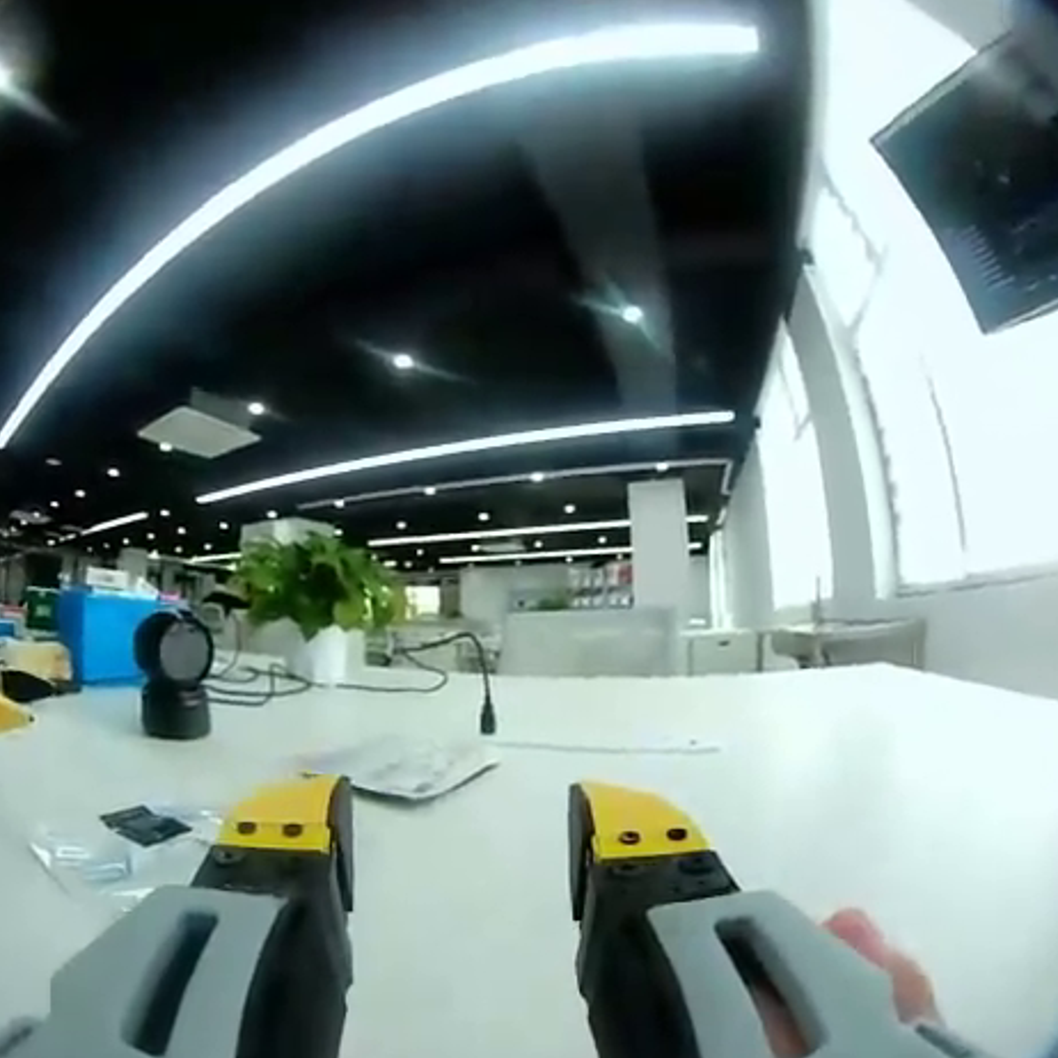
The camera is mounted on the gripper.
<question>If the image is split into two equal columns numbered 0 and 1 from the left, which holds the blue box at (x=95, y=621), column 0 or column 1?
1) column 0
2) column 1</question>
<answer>1)</answer>
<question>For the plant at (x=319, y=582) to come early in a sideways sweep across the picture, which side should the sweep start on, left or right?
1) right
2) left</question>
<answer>2)</answer>
